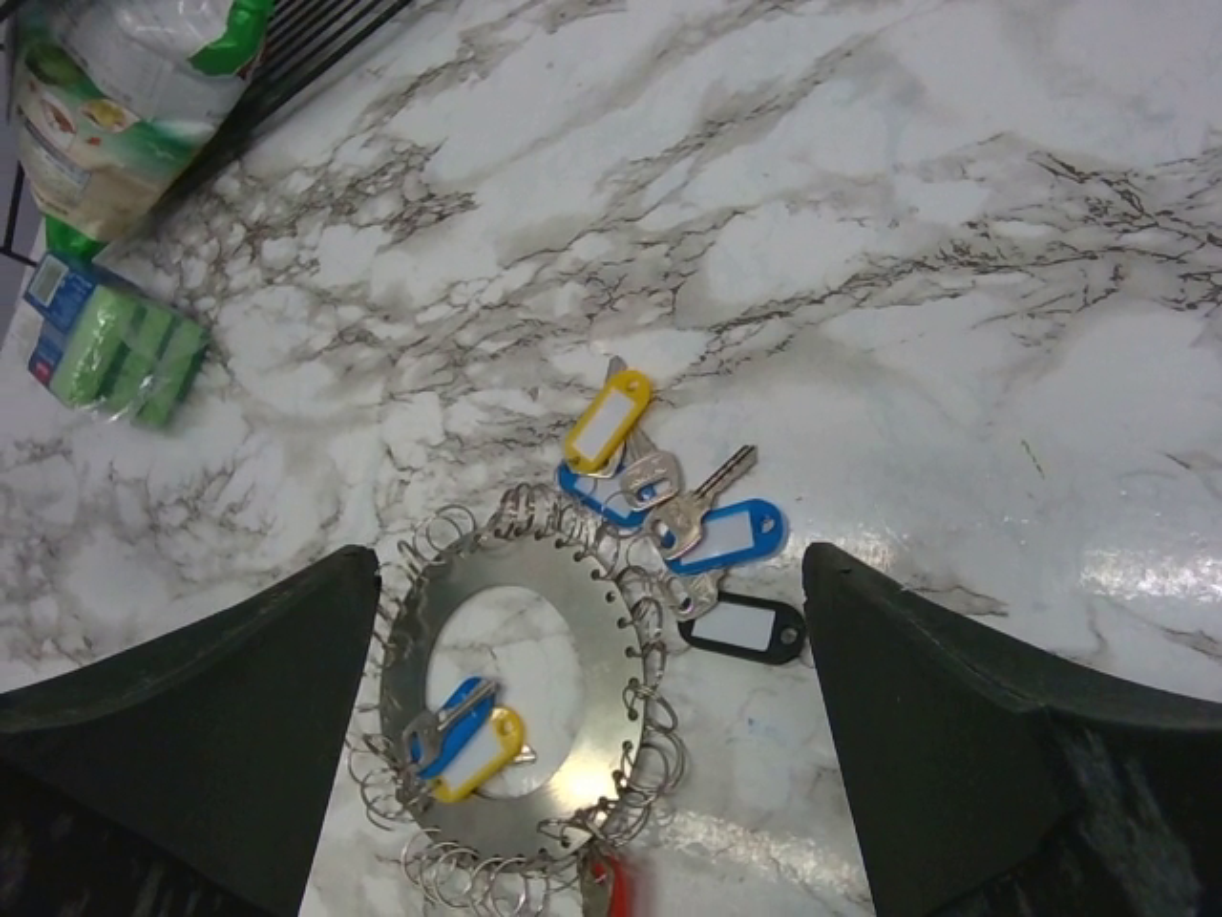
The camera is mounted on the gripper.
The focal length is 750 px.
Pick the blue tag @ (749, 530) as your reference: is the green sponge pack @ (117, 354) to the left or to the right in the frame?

left

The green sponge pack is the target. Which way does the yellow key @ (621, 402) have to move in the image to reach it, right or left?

left

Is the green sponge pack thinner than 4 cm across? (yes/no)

no

